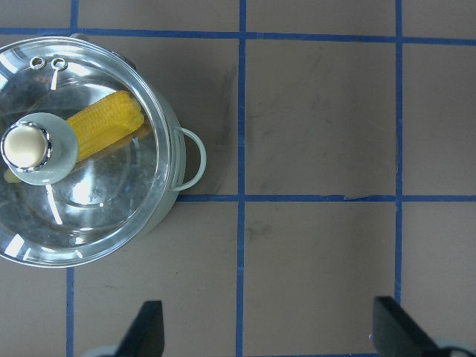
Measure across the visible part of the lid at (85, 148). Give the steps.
True size ≈ 23.7 cm
Endpoints: (85, 41), (85, 262)
Size in the image = 262 - 41 = 221 px
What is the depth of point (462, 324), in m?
0.519
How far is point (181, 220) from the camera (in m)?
0.499
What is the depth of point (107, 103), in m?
0.404
